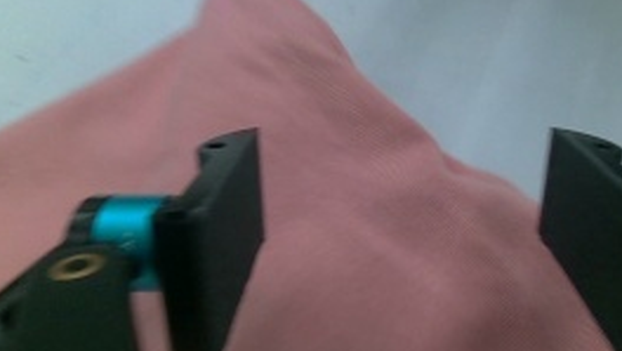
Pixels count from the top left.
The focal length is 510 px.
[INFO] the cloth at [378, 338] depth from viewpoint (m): 0.133
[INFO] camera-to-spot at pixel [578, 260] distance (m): 0.093
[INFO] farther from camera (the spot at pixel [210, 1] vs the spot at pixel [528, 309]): spot at pixel [210, 1]
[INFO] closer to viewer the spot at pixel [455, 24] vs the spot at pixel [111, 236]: spot at pixel [111, 236]
